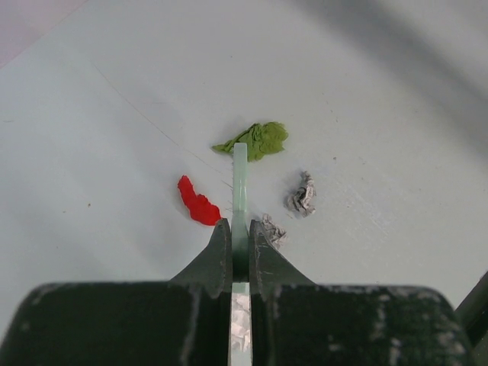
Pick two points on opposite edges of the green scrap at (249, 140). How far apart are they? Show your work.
Real size ≈ 4.2 cm
Opposite edges: (245, 130), (257, 159)
Size in the image = √((257 − 245)² + (159 − 130)²) = 31 px
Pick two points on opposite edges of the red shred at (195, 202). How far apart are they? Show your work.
Real size ≈ 2.7 cm
Opposite edges: (189, 209), (203, 195)
Size in the image = √((203 − 189)² + (209 − 195)²) = 20 px
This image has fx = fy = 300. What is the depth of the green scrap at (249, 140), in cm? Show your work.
Distance = focal length × real size ÷ size in the image = 300 × 4.2 ÷ 31 = 40.6 cm
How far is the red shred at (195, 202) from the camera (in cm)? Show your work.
Distance = focal length × real size ÷ size in the image = 300 × 2.7 ÷ 20 = 40.5 cm
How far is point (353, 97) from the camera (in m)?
0.435
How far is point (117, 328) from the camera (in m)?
0.040
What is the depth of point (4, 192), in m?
0.406
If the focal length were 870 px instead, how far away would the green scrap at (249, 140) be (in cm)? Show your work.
Distance = focal length × real size ÷ size in the image = 870 × 4.2 ÷ 31 = 117.9 cm
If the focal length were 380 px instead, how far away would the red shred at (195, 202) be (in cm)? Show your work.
Distance = focal length × real size ÷ size in the image = 380 × 2.7 ÷ 20 = 51.3 cm
